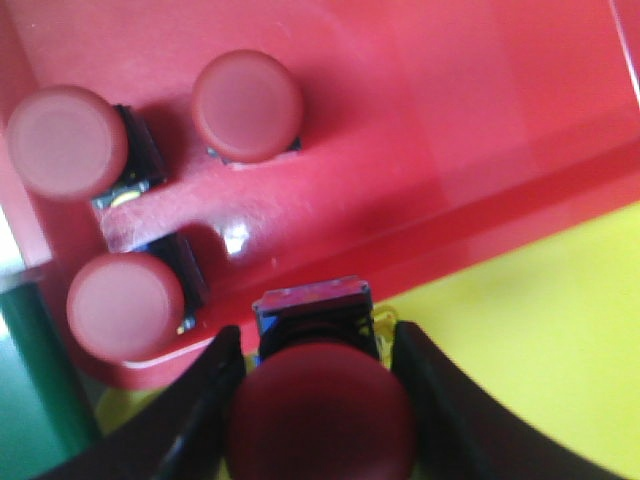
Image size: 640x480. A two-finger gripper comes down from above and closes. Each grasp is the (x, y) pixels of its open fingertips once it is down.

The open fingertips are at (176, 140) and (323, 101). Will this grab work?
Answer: Yes

